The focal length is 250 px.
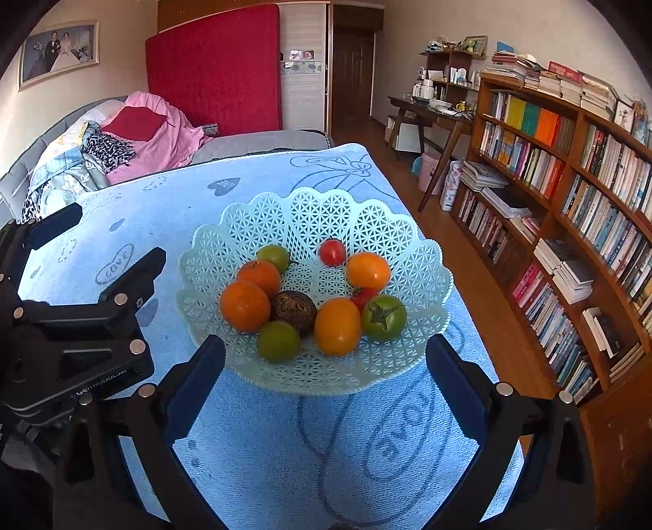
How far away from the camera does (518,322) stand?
102.8 centimetres

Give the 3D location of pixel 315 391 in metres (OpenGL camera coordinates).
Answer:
(-0.004, -0.062, -0.114)

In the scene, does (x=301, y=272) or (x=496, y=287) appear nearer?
(x=301, y=272)

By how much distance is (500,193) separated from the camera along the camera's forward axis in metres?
1.233

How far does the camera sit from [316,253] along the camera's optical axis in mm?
269

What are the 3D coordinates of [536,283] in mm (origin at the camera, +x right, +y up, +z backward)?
(1094, -80, -936)

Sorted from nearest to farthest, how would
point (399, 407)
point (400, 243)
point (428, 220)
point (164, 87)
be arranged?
1. point (399, 407)
2. point (400, 243)
3. point (428, 220)
4. point (164, 87)

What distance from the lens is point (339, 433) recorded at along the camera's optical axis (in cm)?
14.1

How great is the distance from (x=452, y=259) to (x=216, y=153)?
1.786 m

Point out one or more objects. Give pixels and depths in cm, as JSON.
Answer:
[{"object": "pale green basket", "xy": [408, 261], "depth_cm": 22.8}, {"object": "dark brown round fruit", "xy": [294, 308], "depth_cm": 18.6}]

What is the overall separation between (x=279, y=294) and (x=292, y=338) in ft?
0.151

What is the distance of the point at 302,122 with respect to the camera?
9.634ft

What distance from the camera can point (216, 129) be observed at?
99.47 inches

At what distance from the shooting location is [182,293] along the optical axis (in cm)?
15.5

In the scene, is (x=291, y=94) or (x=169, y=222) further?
(x=291, y=94)

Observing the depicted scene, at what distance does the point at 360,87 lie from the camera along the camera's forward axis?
14.083 ft

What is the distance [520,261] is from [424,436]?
1.379 m

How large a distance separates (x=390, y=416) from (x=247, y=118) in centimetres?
320.1
